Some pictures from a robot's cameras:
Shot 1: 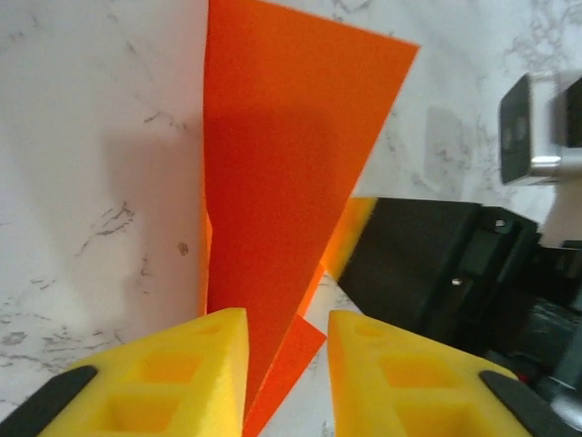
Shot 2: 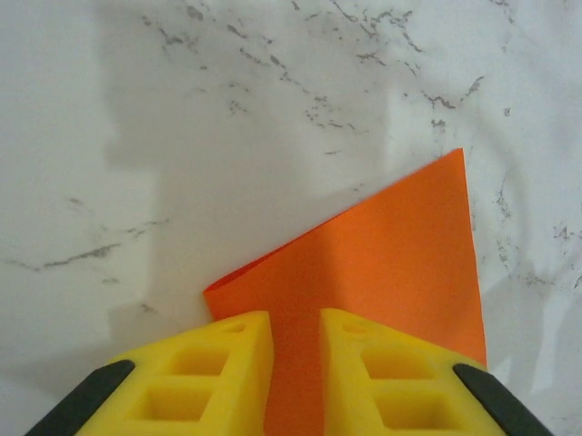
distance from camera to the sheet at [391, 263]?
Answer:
4.4 inches
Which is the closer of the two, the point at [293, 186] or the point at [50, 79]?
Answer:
The point at [50, 79]
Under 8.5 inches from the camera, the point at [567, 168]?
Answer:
Yes
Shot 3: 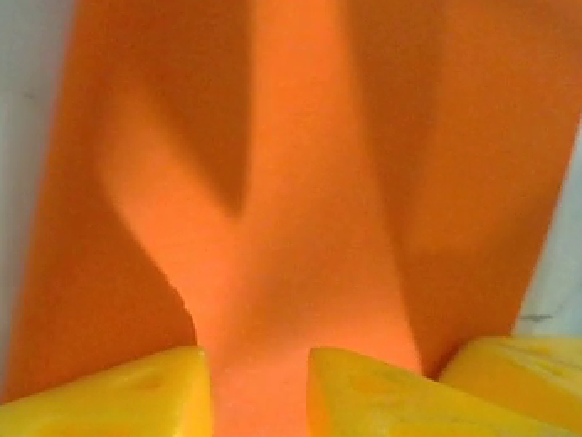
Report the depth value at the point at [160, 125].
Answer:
3.0 inches
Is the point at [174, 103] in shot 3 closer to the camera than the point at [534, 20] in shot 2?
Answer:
Yes
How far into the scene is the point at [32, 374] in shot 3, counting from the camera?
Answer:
3.0 inches
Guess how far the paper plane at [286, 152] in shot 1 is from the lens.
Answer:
4.7 inches
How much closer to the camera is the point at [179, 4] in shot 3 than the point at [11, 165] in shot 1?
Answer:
1.4 inches
